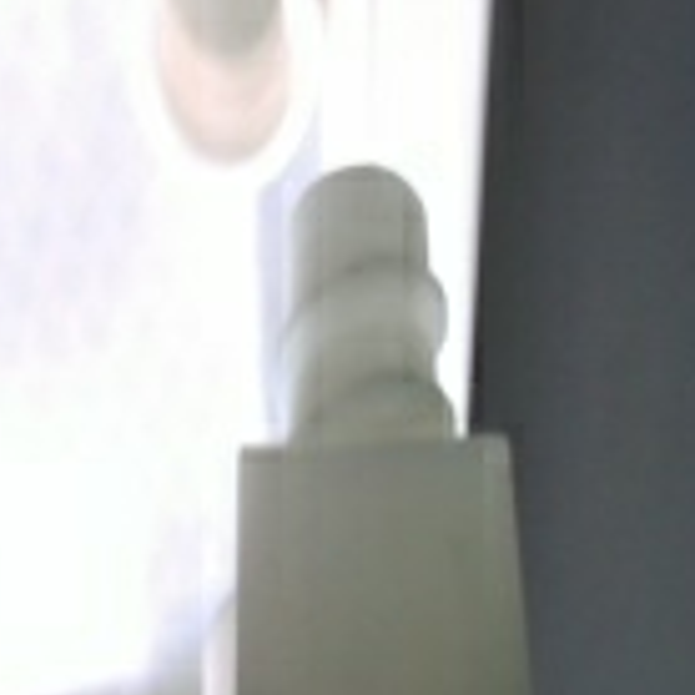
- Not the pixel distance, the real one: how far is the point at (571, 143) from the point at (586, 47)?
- about 0.5 in
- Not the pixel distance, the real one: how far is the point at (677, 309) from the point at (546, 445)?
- about 1.6 in
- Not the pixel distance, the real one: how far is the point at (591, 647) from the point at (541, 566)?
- about 1.2 in
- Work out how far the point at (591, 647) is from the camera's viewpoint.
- about 10.0 in
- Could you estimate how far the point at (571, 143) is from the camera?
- about 7.9 in
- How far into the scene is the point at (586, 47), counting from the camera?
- about 7.6 in
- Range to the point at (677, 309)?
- about 8.8 in
